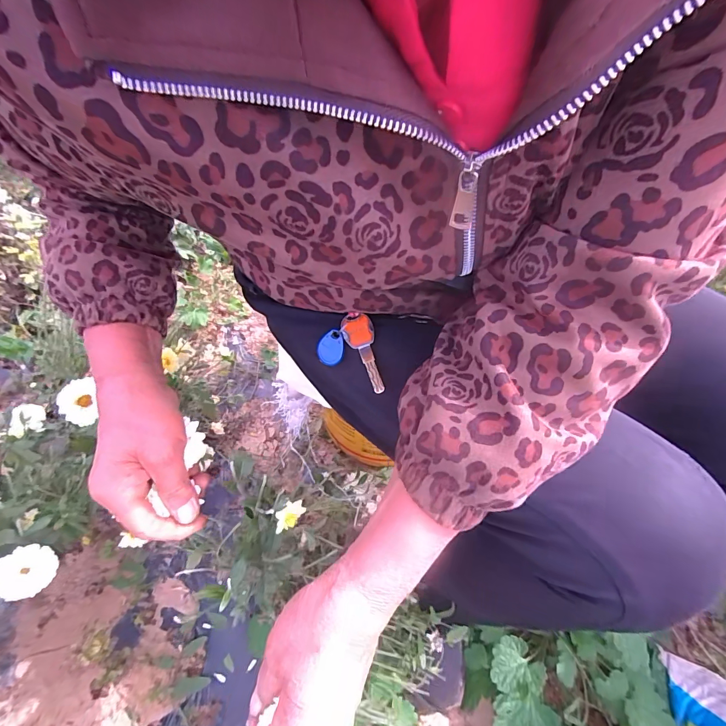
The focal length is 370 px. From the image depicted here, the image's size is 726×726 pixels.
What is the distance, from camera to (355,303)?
30.1 cm

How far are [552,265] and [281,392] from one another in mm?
427

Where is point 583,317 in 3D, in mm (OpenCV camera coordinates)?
(120, -25, 199)

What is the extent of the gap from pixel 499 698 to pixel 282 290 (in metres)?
0.595

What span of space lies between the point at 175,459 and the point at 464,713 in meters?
0.565

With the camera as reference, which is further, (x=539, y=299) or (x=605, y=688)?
(x=605, y=688)

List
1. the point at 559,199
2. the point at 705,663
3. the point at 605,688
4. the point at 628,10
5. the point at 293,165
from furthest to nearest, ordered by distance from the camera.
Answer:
1. the point at 705,663
2. the point at 605,688
3. the point at 559,199
4. the point at 293,165
5. the point at 628,10

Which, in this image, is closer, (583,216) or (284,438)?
(583,216)

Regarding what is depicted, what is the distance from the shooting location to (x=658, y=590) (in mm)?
224

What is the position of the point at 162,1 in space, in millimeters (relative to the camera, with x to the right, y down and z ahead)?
(-68, -122, 124)

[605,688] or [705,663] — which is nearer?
[605,688]

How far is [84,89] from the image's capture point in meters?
0.144

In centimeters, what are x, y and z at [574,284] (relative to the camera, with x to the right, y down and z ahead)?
(11.3, -4.2, 19.5)

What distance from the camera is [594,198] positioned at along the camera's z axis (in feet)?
0.572

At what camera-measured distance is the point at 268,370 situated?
0.868 m

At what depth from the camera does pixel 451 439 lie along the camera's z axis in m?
0.211

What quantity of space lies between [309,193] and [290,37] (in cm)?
5.8

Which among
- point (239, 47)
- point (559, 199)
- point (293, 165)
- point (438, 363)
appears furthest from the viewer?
point (438, 363)

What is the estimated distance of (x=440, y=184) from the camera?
182 millimetres

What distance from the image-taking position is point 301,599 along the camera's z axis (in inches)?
9.50

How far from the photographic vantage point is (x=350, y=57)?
134mm

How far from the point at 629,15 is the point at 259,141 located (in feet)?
0.431

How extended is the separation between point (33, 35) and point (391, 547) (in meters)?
0.287
